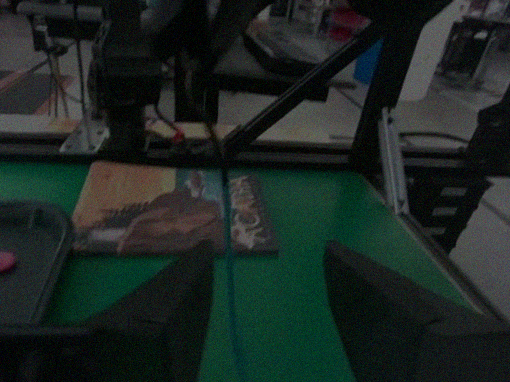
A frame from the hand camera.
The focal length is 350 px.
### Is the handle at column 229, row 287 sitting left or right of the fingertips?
left

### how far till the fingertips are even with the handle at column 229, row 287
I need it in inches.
6.9

